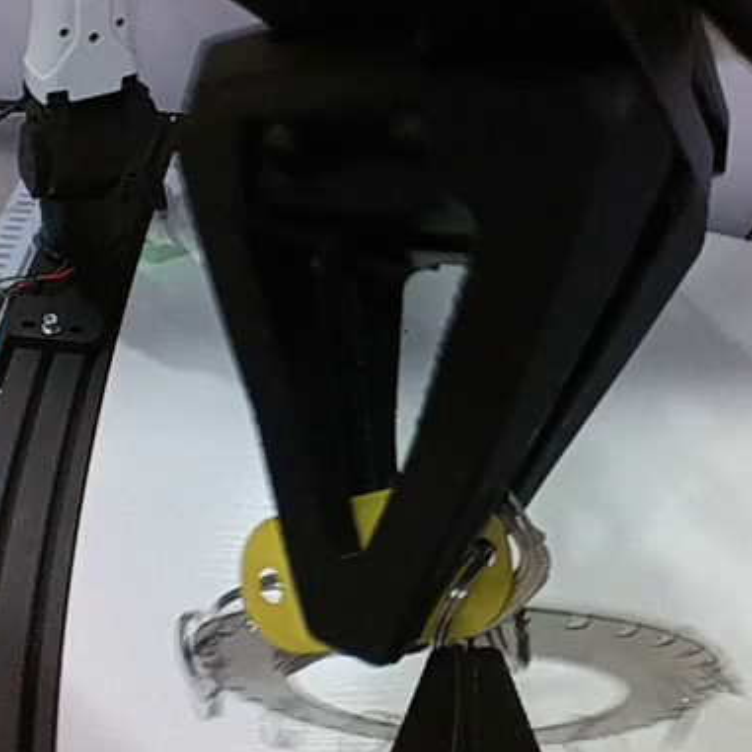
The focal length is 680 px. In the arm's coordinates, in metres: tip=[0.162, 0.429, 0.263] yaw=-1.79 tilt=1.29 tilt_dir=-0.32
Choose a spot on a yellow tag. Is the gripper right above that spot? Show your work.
Yellow tag: pixel (279, 620)
Where the gripper would land: (468, 673)
Gap right in the image ≈ -0.029 m
Gap up in the image ≈ 0.006 m
Image right, in the arm's axes = (cos(yaw), sin(yaw)) = (cos(-1.79), sin(-1.79)) = (-0.217, -0.976)
Image up, in the arm's axes = (-sin(yaw), cos(yaw)) = (0.976, -0.217)
Move = gap right × image right + gap up × image up = -0.029 × (-0.217, -0.976) + 0.006 × (0.976, -0.217) = (0.012, 0.027) m
Target = tip + move = (0.162, 0.429) + (0.012, 0.027) = (0.174, 0.456) m
Distance to move = √(0.012² + 0.027²) = 0.030 m
Lined up (within 0.02 m)? 0.030 ≥ 0.02, so no
